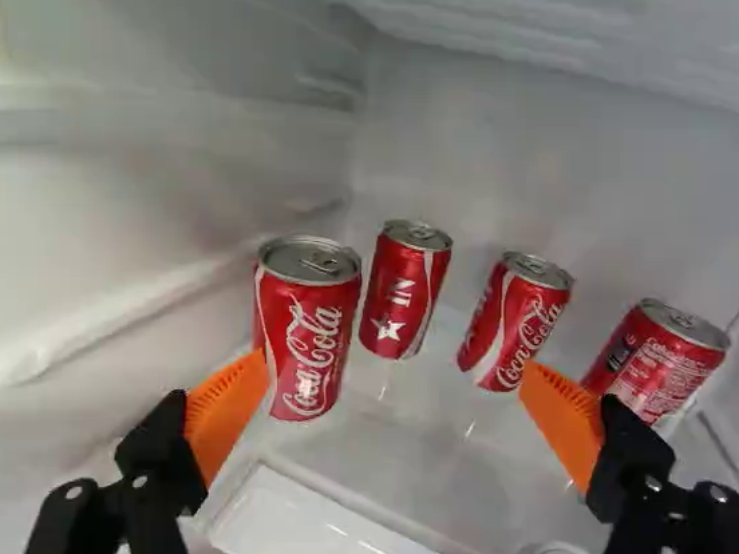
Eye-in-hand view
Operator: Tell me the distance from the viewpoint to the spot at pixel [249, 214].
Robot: About 20.9 cm from the camera.
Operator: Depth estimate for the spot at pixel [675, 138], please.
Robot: Approximately 21.7 cm.
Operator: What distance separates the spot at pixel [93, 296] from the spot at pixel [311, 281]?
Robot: Estimated: 8.8 cm.
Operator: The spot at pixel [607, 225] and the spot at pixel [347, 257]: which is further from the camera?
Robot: The farther one is the spot at pixel [607, 225].
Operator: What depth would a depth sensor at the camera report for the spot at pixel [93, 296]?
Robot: Roughly 14.0 cm.
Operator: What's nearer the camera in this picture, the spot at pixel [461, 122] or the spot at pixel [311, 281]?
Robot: It's the spot at pixel [311, 281].
